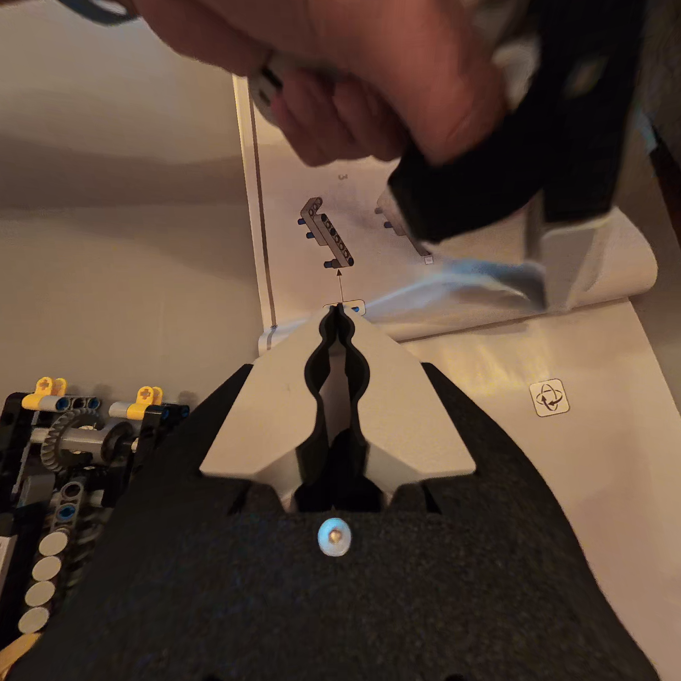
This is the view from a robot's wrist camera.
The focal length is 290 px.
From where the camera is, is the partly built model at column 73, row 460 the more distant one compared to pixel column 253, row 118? Nope
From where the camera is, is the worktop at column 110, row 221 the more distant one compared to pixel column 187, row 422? Yep
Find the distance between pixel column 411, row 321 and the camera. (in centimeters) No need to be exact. 14
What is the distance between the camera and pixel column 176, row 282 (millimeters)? 165
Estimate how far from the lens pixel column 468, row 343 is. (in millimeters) 147
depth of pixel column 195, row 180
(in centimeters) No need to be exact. 18
